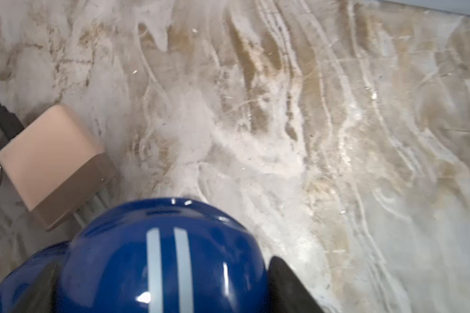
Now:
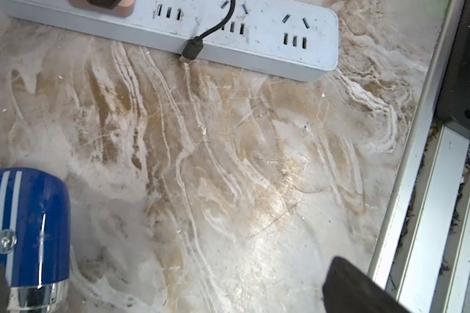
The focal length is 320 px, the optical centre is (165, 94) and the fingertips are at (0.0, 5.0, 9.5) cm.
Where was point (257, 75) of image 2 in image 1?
[451, 19]
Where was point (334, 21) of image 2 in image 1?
out of view
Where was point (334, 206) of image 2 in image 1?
out of view
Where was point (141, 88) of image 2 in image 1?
[293, 42]
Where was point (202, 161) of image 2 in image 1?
[371, 131]
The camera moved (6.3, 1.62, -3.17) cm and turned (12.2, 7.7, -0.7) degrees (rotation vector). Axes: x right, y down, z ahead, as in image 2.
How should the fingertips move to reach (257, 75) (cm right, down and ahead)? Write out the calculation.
In image 1: (451, 19)
Lens distortion: small
Corrected for the turn = (451, 19) rotated by (-12.2, -7.7, 0.7) degrees = (377, 95)
Shift in x = 377 - 257 = 120 px
Pixels from centre = 377 - 165 = 212 px
Depth = (focal length · move right - pixels from centre · move ahead) / shift = (320 · 6.3 - 212 · (-3.17)) / 120 = (2016 - (-672.04)) / 120 = 2688.04 / 120 = 22.4 cm
Right of the camera = (x - centre x) · depth / focal length = (257 - 165) · 22.4 / 320 = 6.4 cm
Down from the camera = (y - centre y) · depth / focal length = (75 - 94) · 22.4 / 320 = -1.3 cm
Offset = (right, down, depth) - fingertips = (6.4, -1.3, 22.4) - (0.0, 5.0, 9.5) = (6.4, -6.3, 12.9) cm
Would closing now pinch that exact spot? no
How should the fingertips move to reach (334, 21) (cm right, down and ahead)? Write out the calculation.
In image 1: out of view, so can't triangulate
Depth by eye ≈ 21.6 cm
Right of the camera ≈ 11.5 cm
Down from the camera ≈ -4.7 cm
Offset = (right, down, depth) - fingertips = (11.5, -4.7, 21.6) - (0.0, 5.0, 9.5) = (11.5, -9.7, 12.1) cm
Would closing now pinch that exact spot? no
